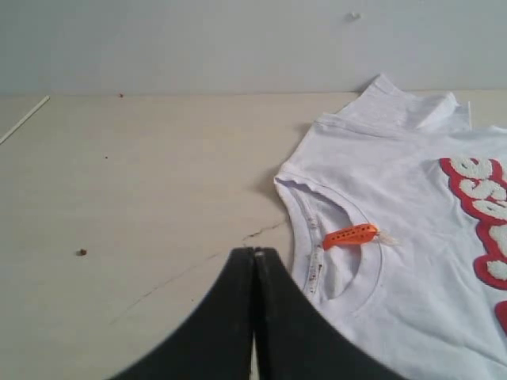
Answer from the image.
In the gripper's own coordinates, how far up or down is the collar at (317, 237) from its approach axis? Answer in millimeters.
down 118 mm
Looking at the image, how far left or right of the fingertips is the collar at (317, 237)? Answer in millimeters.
right 61 mm
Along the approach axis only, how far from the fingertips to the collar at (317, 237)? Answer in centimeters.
22.9 cm
